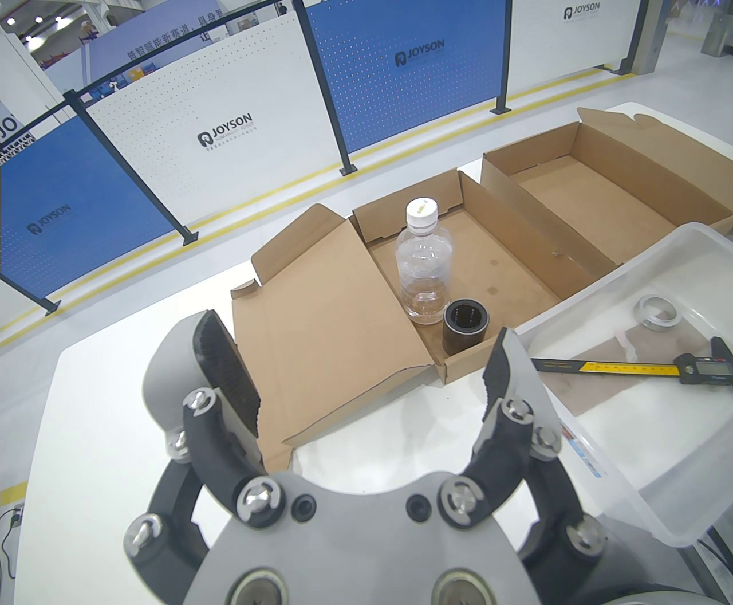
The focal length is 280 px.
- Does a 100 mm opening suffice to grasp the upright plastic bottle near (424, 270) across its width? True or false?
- true
